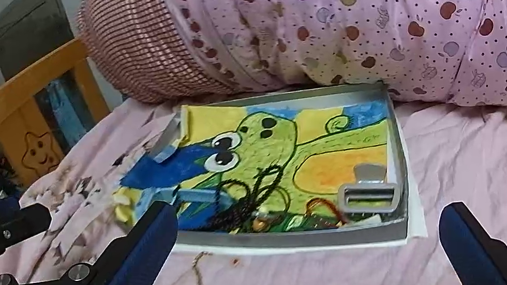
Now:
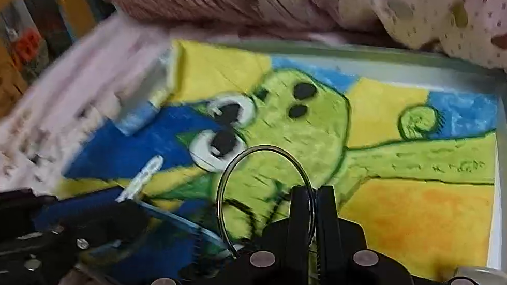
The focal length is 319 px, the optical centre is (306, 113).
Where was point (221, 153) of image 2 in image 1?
[223, 163]
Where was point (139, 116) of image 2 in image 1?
[166, 153]
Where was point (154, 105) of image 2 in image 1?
[174, 147]
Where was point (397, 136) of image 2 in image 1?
[325, 133]
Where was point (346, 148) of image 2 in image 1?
[296, 145]
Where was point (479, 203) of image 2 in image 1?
[377, 154]
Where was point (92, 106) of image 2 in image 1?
[125, 157]
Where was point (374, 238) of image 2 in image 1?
[316, 182]
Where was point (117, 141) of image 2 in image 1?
[152, 168]
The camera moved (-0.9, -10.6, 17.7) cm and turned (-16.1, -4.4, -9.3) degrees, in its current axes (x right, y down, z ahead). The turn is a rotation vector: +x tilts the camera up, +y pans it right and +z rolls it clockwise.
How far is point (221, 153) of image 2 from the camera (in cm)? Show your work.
Match in image 1: (223, 163)
Lens distortion: small
Without the rotation = (223, 163) rotated by (16.1, 4.4, 9.3) degrees = (249, 61)
Disparity in y = 61 - 153 = -92 px
Pixels from centre = 61 - 113 = -52 px
Depth = (focal length × move down - pixels from centre × move ahead) / disparity = (319 × (-10.6) - (-52) × 17.7) / (-92) = (-3381.4 - (-920.4)) / (-92) = -2461 / (-92) = 26.8 cm
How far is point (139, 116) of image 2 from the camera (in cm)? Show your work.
Match in image 1: (166, 153)
Lens distortion: too large to triangulate
Estimated depth ≈ 29.2 cm
